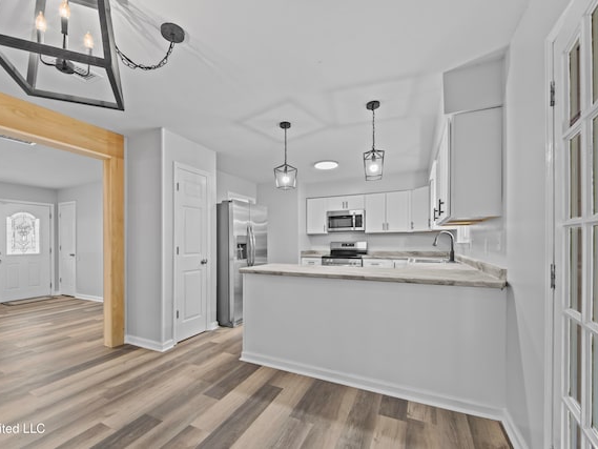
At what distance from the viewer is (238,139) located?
11.5 ft

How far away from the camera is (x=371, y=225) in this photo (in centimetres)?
564

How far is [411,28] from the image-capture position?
1.72 meters

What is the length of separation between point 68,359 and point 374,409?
291 centimetres

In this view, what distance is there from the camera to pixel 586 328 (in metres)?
1.04

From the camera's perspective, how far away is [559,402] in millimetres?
1241

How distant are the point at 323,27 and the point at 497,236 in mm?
1803

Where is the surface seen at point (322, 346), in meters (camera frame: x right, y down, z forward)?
(0.19, 1.03, 2.48)

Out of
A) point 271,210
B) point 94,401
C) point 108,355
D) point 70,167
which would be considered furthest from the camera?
point 271,210

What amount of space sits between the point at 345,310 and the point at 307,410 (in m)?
0.76

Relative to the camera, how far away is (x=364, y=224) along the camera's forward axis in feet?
18.6

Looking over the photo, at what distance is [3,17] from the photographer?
146cm

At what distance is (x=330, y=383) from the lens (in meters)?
2.39

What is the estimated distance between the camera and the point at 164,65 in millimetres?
2008

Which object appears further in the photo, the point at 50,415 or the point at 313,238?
the point at 313,238

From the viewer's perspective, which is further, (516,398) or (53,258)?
(53,258)

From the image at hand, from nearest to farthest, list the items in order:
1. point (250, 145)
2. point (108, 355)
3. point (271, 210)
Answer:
point (108, 355), point (250, 145), point (271, 210)

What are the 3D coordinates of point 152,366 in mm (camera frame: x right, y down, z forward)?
(-1370, 1325, 2685)

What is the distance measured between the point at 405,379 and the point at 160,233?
8.86ft

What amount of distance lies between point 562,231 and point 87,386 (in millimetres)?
3225

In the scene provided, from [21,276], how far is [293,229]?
5633 millimetres

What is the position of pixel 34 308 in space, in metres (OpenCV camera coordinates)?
(-4.68, 1.48, 4.99)

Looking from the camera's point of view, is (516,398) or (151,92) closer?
(516,398)
